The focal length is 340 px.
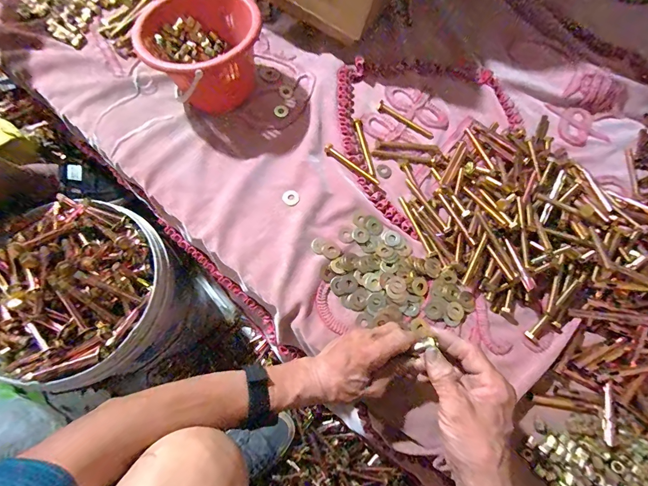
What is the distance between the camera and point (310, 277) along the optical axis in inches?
18.45

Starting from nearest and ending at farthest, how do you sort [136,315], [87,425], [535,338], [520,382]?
[87,425] → [520,382] → [535,338] → [136,315]

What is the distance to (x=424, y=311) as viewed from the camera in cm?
46.3

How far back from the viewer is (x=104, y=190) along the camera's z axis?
81.9 centimetres

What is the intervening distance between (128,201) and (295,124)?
0.529 meters

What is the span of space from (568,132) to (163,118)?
0.688 meters

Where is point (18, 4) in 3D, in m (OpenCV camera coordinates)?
(-0.534, -0.418, 0.595)

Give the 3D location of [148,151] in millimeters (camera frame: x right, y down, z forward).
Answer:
(-274, -143, 529)

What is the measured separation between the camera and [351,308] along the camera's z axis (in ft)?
1.514

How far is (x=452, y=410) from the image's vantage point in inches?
12.02

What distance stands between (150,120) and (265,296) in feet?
1.126

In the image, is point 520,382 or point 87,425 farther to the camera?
point 520,382

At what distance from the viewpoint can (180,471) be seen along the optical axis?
0.263 meters

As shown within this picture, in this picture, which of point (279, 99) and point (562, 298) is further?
point (279, 99)

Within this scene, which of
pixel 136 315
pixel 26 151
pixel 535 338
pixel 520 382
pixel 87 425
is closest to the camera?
pixel 87 425

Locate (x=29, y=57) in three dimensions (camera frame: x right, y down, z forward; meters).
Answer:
(-0.509, -0.321, 0.586)

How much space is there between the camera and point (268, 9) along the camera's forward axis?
0.646 metres

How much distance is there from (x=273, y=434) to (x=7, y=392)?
17.92 inches

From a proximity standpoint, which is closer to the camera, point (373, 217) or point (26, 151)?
point (373, 217)

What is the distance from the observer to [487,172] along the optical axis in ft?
1.665

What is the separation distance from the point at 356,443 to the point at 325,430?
0.250 ft

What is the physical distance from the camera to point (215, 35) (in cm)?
55.9
